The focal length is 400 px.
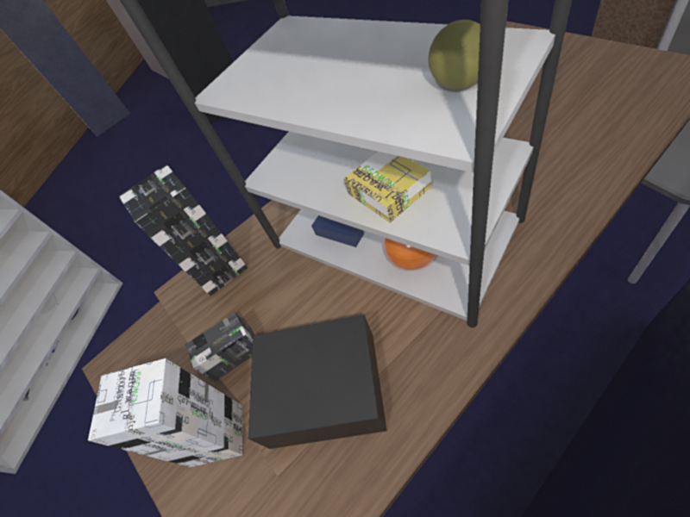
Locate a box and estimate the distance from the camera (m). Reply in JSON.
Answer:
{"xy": [222, 347], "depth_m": 0.561}

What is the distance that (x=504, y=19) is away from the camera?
22.8 cm

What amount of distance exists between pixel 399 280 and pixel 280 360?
8.53 inches

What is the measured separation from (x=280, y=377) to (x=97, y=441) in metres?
0.20

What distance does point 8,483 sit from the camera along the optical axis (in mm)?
1574

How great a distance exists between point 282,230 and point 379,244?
7.64 inches

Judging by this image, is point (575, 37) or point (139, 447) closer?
point (139, 447)

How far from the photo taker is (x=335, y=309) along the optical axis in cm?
62.4

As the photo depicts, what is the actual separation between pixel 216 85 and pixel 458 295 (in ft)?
1.40

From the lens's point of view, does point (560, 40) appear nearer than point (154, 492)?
Yes

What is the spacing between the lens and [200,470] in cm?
53.5

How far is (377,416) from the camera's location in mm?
453

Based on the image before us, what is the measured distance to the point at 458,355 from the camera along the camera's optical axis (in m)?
0.54

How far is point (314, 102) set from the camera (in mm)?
427

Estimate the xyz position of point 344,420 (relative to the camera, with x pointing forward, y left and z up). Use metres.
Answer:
(0.458, 0.000, -0.186)

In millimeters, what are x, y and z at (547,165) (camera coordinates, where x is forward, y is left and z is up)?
(694, -351, 163)

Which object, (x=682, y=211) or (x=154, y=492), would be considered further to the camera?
(x=682, y=211)

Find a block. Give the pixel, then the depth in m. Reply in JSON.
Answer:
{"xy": [337, 231], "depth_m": 0.661}

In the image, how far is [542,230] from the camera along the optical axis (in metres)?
0.62
